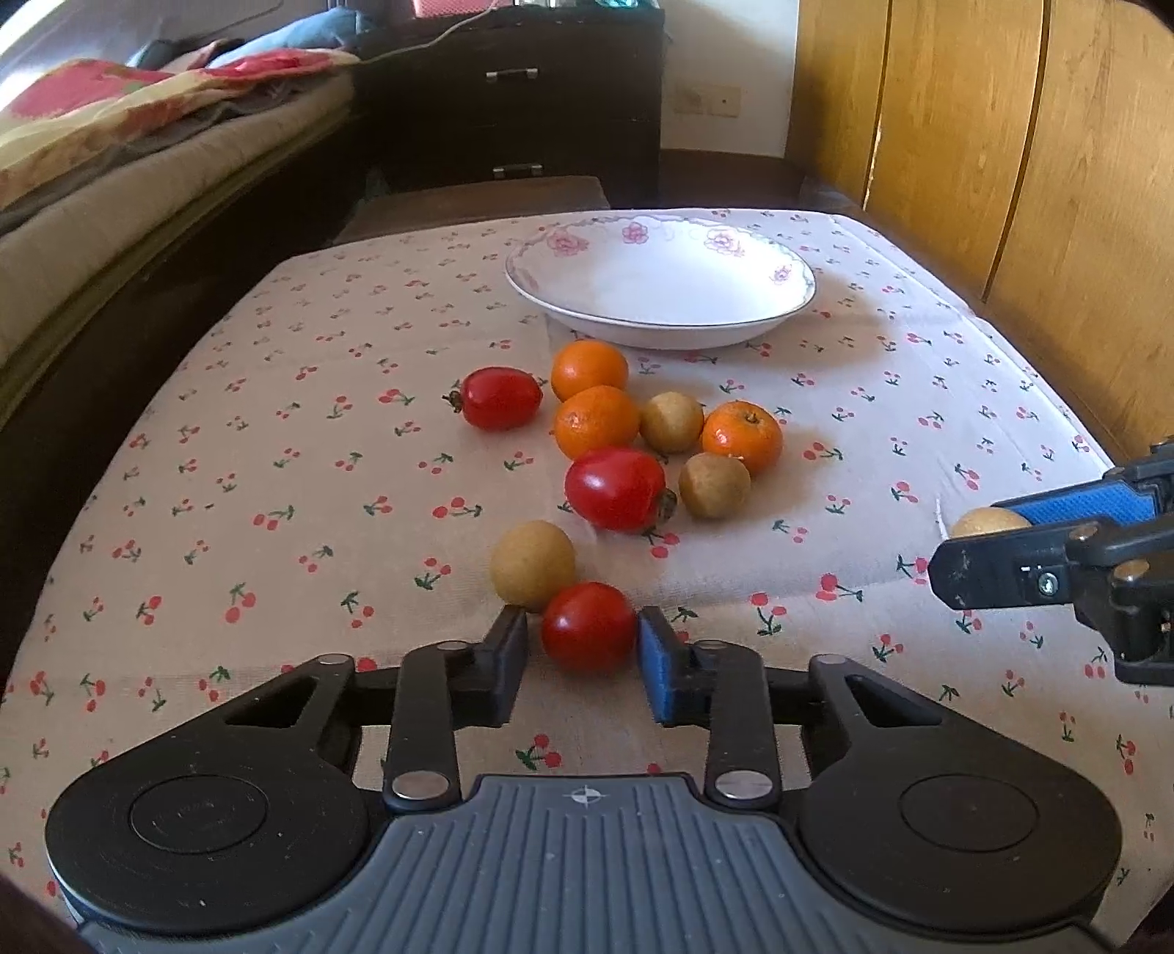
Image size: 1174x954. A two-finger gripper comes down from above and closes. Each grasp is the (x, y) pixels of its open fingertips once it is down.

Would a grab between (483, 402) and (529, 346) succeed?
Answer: No

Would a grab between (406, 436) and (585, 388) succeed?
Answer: Yes

